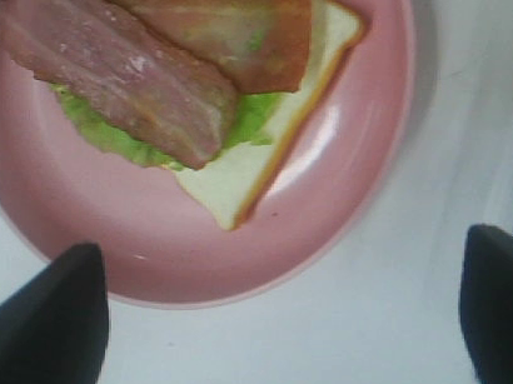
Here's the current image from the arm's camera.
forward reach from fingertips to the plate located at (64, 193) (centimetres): 17.3
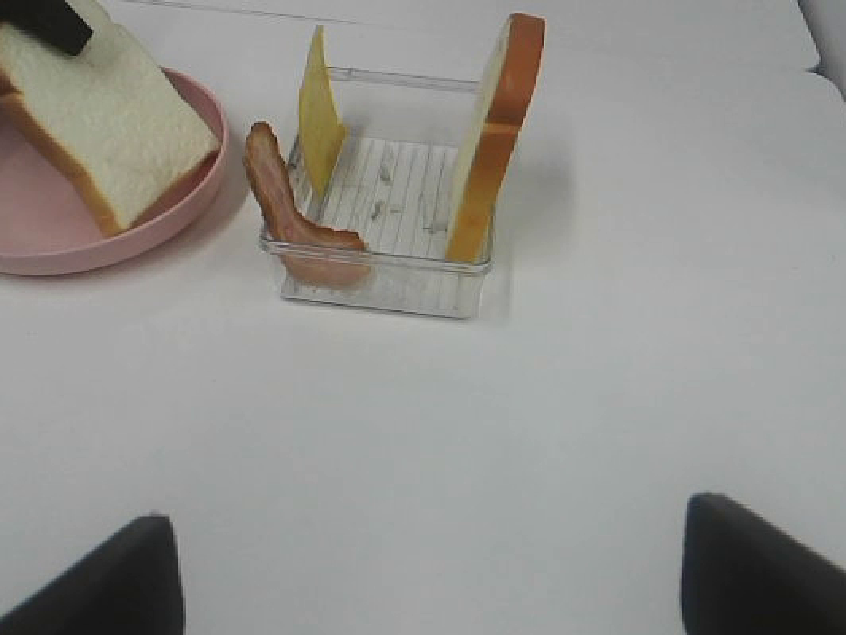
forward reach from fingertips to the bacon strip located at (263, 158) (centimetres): 34.6
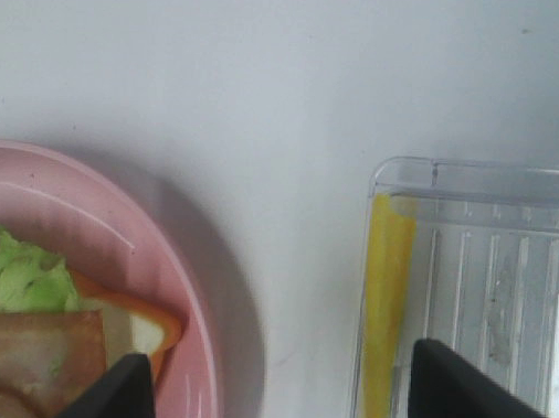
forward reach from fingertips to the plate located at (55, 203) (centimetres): 13.9
